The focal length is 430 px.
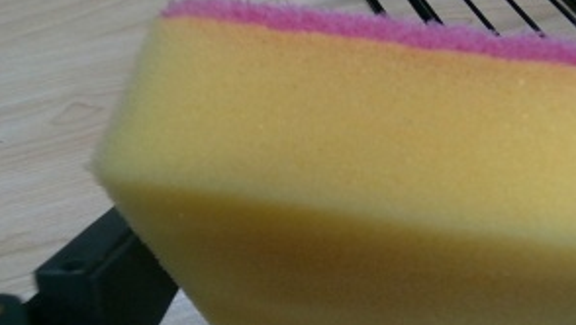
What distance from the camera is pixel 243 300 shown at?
67mm

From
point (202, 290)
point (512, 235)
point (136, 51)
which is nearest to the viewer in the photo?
point (512, 235)

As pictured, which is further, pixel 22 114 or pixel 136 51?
pixel 136 51

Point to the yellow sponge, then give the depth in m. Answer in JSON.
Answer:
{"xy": [410, 202], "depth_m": 0.045}

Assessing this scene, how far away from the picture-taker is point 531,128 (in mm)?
48

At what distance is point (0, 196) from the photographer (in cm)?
17.3

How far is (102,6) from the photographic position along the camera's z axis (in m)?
0.238

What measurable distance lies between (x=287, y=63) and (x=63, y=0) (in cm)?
23.6

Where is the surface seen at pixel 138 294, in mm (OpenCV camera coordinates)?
(-26, 23, 75)

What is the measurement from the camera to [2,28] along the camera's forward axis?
23.0 cm

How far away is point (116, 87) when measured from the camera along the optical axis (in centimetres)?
20.4

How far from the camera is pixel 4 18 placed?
23.5cm

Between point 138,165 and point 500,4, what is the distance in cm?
24.2

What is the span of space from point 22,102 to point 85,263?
166 mm

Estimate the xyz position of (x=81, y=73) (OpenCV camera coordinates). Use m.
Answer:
(-0.097, -0.042, 0.210)

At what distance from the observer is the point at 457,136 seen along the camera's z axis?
0.157 feet

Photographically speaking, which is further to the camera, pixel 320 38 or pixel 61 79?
pixel 61 79

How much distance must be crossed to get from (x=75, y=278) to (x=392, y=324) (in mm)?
48
